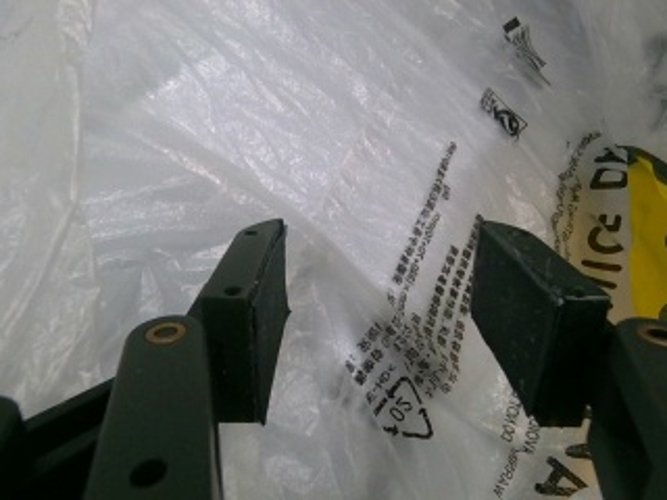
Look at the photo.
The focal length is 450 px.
how far point column 155, row 330 from point column 651, row 346
[1] 3.4cm
[2] 7.2cm
[2]
Tell me the distance from the viewpoint to point column 411, row 67.
[1] 16.1cm
[2] 9.0cm
[3] 29.0cm
[1]
Tell me how far it is between point column 76, row 69 and point column 317, row 457.
[1] 5.4cm
[2] 22.8cm
[3] 11.1cm
[4] 2.7cm
[3]
please estimate depth for point column 76, row 69
[1] 22.3cm
[2] 15.6cm
[3] 10.9cm
[3]
